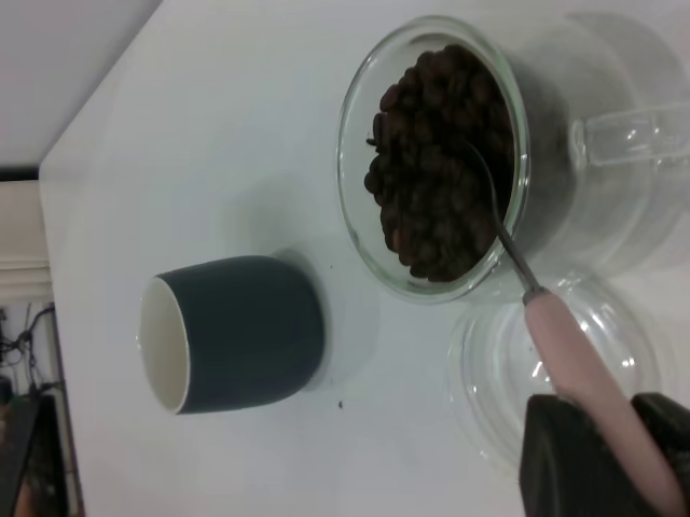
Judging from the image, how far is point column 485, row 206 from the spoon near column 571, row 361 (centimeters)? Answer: 8.1 cm
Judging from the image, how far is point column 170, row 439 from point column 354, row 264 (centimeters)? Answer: 34.5 cm
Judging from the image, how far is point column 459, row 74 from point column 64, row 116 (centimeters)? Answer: 67.1 cm
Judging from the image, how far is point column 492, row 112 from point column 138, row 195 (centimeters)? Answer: 48.6 cm
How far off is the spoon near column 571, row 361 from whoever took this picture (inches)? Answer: 5.0 in
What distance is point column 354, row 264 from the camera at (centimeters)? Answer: 36.6 cm
